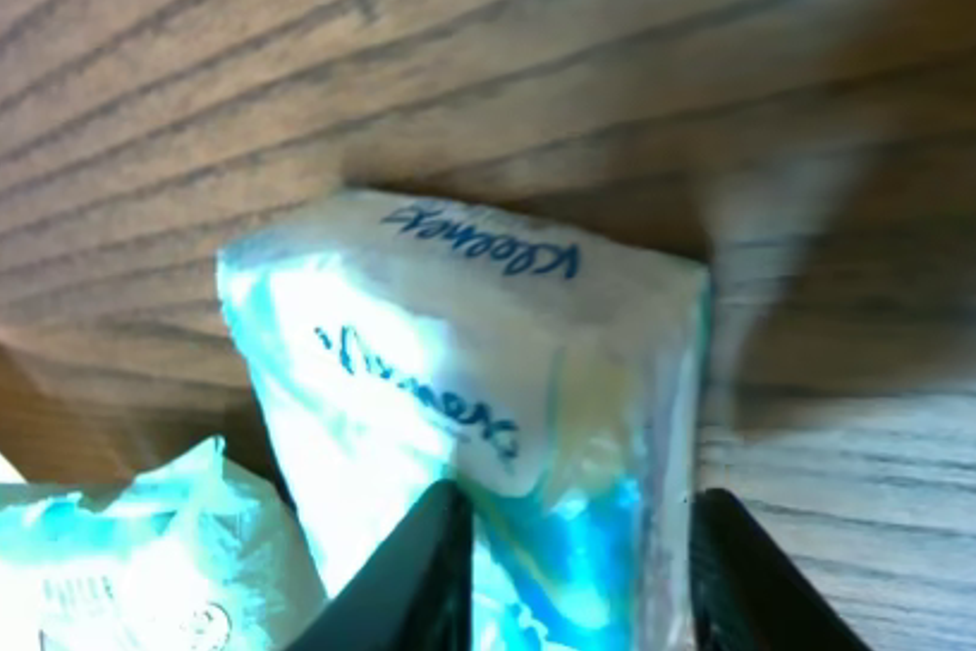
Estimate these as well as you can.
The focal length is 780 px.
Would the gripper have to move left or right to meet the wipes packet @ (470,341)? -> left
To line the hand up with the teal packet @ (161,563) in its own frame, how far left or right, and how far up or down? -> left by 74 mm; down by 32 mm
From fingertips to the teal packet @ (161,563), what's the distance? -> 84 mm
